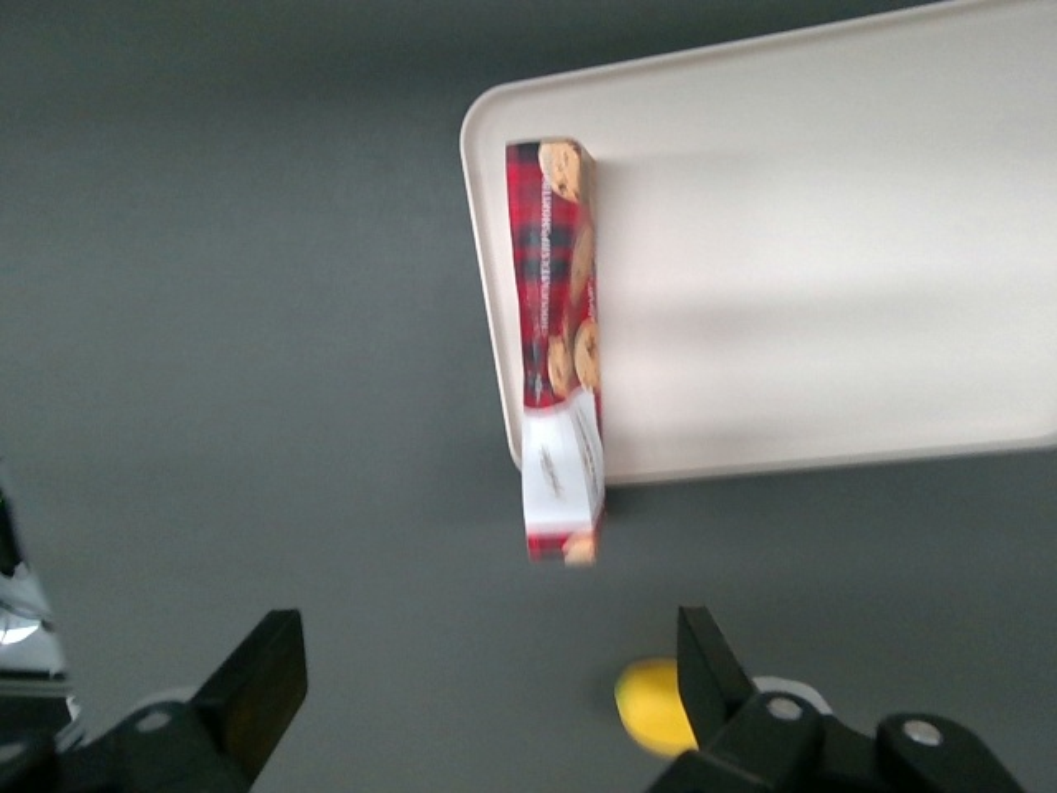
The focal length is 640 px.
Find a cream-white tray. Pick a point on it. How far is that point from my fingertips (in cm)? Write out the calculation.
Where the fingertips would meet: at (485, 610), depth ≈ 16.3 cm
Cream-white tray: at (826, 248), depth ≈ 36.6 cm
Forward = object depth - fingertip depth = 36.6 - 16.3 = 20.3 cm
Right of the fingertips ≈ 18.0 cm
Down from the fingertips ≈ -14.2 cm
Distance = √(forward² + right² + down²) = √(20.3² + 18.0² + (-14.2)²) = 30.6 cm
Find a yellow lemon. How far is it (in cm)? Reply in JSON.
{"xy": [651, 702], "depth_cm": 43.9}
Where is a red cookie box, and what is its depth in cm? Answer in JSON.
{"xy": [555, 339], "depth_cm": 32.3}
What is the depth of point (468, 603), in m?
0.464
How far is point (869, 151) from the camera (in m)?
0.350
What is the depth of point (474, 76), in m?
0.365
